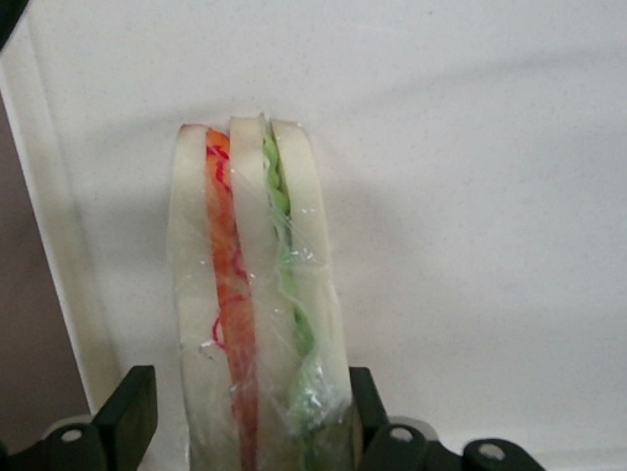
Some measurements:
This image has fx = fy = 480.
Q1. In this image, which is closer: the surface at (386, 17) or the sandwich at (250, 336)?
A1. The sandwich at (250, 336).

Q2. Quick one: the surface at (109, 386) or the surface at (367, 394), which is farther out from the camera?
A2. The surface at (109, 386).

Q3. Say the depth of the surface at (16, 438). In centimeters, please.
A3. 22.6 cm.

